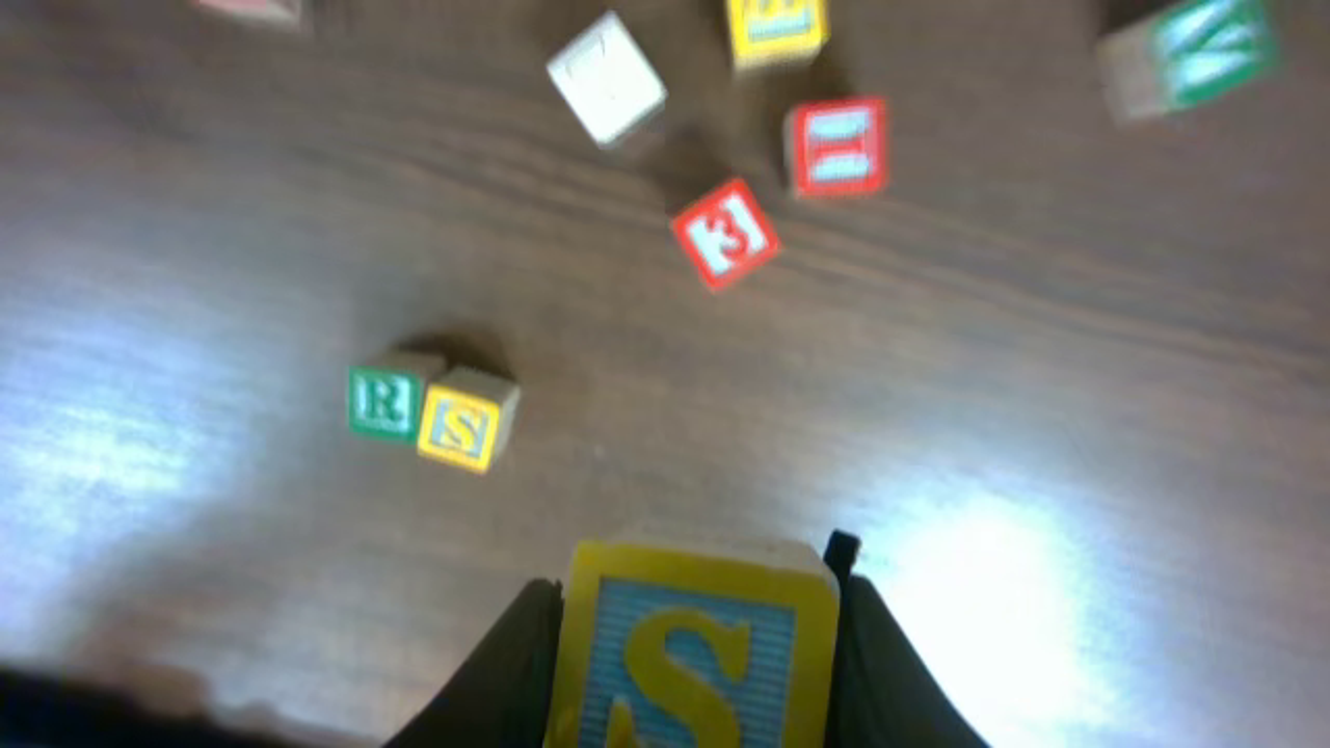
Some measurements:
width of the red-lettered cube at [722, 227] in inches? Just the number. 1.2
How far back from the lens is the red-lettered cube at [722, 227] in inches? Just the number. 9.9
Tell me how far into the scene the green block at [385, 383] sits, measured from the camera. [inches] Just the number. 10.9
